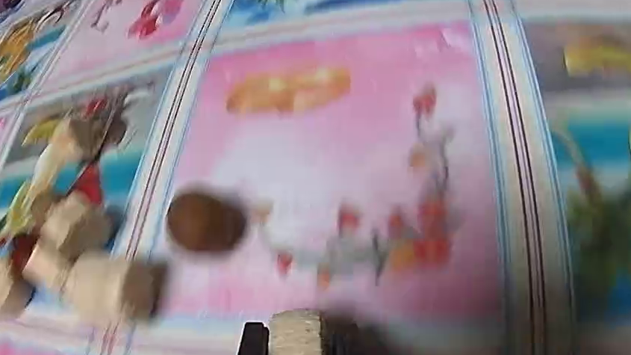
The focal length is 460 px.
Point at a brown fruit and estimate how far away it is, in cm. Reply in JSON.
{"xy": [203, 223], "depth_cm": 14.5}
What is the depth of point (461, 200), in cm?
13.7
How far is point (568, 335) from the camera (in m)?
0.107
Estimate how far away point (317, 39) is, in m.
0.194
